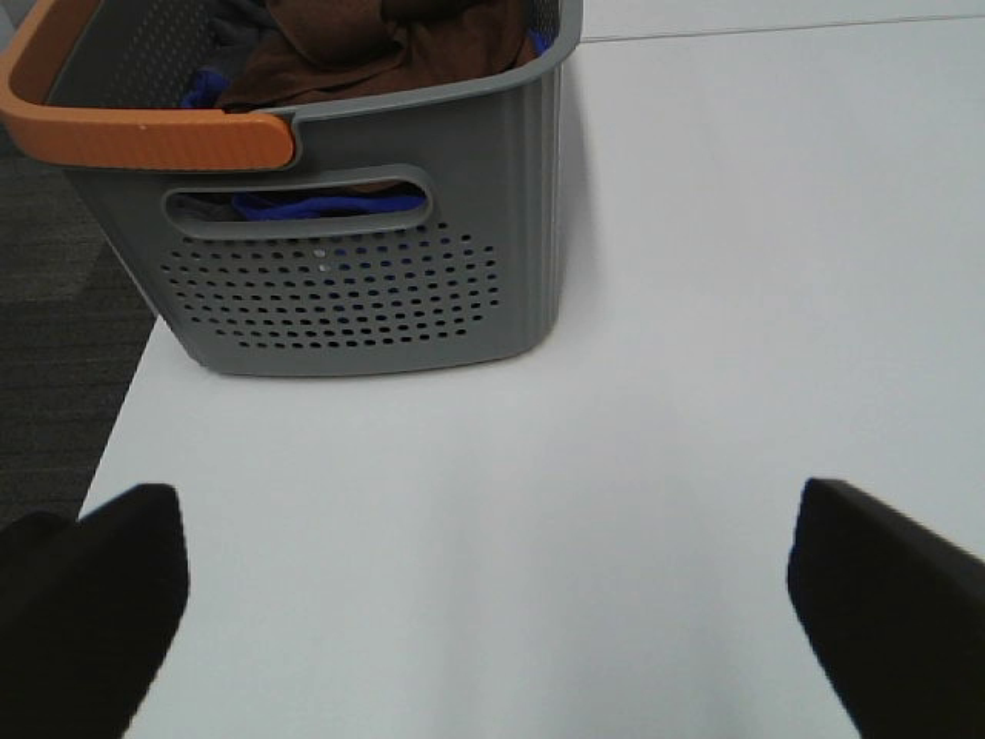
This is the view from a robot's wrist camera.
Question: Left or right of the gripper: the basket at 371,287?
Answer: Left for the basket at 371,287.

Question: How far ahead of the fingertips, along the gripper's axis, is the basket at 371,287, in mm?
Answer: 268 millimeters in the pointing direction.

